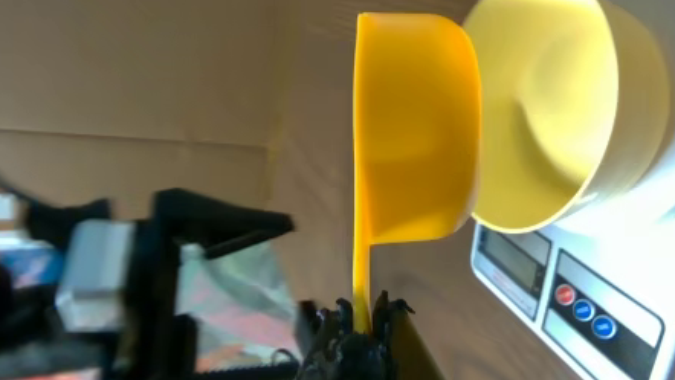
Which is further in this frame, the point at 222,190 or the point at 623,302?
the point at 222,190

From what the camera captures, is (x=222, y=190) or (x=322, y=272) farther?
(x=222, y=190)

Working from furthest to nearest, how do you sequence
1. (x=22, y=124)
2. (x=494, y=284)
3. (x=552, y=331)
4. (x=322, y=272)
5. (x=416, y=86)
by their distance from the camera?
(x=22, y=124)
(x=322, y=272)
(x=494, y=284)
(x=552, y=331)
(x=416, y=86)

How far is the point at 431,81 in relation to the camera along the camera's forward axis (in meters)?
0.103

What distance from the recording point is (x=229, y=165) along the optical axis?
1.035 meters

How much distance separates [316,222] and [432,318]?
346 millimetres

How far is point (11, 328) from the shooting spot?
28.3 cm

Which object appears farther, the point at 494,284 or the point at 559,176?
the point at 494,284

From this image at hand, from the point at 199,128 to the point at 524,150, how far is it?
0.815 m

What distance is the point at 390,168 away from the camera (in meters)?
0.102

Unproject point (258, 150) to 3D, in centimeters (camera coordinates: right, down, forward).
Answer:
(-16.3, -8.4, 103.9)

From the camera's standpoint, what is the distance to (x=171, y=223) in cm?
31.2

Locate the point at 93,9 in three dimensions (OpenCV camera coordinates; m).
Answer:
(-0.419, -0.311, 0.847)

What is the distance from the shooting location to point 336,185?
2.236 feet

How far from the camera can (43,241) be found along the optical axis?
0.246 m

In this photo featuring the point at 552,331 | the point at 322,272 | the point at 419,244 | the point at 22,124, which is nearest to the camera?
the point at 552,331

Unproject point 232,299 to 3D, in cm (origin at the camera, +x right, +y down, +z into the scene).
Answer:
(-23.5, 24.8, 114.1)

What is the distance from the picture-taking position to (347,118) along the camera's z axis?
651mm

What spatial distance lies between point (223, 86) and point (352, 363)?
0.942 metres

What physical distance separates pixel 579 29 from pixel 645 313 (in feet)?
0.446

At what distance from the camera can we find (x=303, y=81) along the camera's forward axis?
863mm

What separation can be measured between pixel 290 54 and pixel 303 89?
12.0 centimetres

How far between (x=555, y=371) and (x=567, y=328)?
0.152 feet
